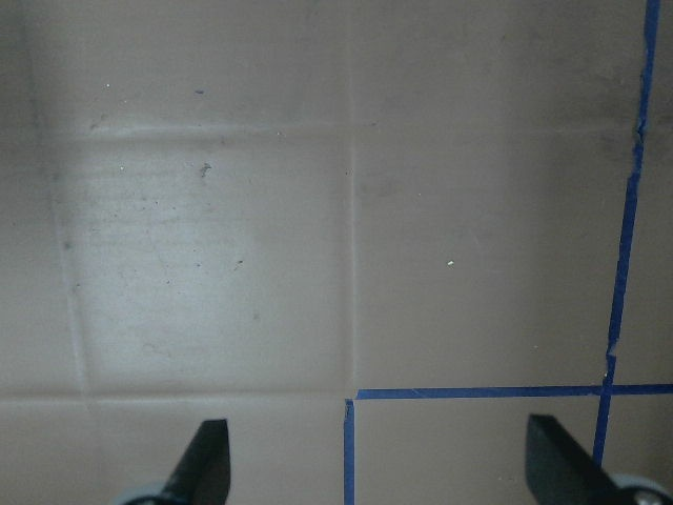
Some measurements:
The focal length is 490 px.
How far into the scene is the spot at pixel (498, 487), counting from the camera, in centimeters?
That's 46.3 centimeters.
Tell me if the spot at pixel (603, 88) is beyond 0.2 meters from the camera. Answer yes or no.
Yes.
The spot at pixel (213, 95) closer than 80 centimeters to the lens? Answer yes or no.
Yes.
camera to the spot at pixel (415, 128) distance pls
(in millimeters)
Somewhere near 392 millimeters.
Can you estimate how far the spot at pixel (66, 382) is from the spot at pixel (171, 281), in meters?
Just about 0.141 meters.
